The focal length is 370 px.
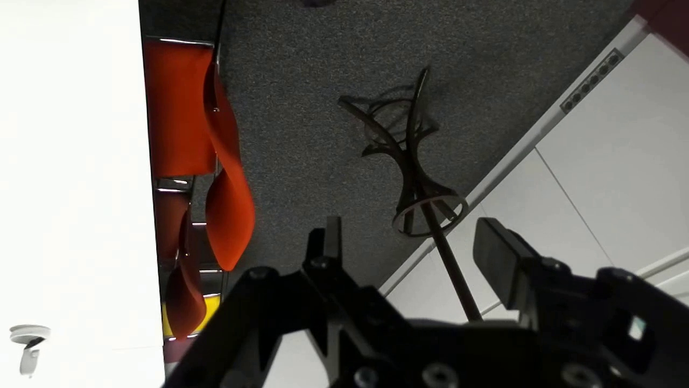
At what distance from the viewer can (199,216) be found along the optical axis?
2.027 m

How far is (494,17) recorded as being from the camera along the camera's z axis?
1.361 m

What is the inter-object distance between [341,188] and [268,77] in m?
0.801

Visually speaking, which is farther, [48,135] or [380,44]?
[380,44]

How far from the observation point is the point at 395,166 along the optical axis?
1.962m

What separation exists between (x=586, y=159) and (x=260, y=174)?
146.6 centimetres

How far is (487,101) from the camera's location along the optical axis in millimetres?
1701

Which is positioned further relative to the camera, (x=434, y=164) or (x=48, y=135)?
(x=434, y=164)

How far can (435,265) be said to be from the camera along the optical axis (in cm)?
256.2

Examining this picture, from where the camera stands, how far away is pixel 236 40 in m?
1.258

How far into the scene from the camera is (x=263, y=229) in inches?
88.10

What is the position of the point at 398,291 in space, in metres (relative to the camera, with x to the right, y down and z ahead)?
(0.484, 0.797, 2.989)

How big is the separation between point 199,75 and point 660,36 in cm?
160.5

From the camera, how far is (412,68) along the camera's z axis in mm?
1478

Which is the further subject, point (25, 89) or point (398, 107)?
point (398, 107)

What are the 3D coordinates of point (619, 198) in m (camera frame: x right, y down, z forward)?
(1.083, 0.017, 1.423)

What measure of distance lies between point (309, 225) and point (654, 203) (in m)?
1.633
